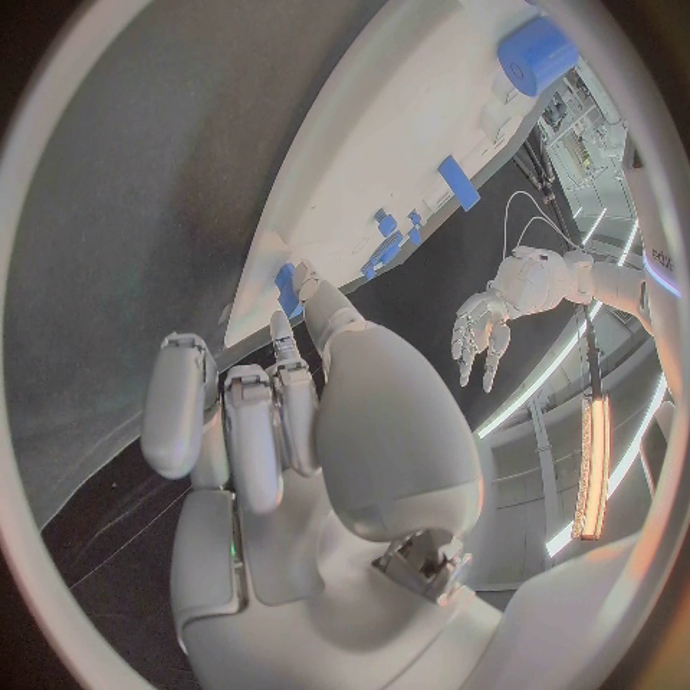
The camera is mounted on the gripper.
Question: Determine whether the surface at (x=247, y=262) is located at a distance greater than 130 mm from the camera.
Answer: no

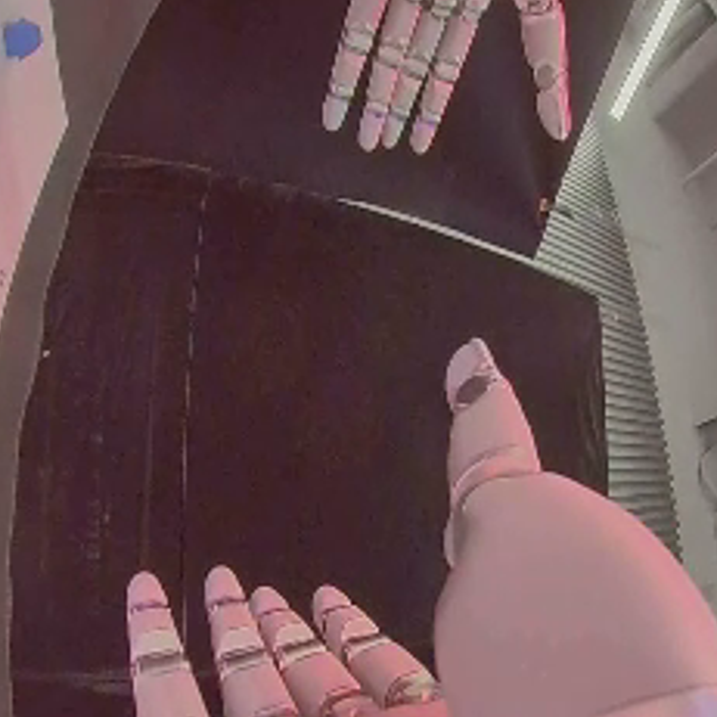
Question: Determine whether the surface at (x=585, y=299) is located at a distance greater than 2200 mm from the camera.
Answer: no

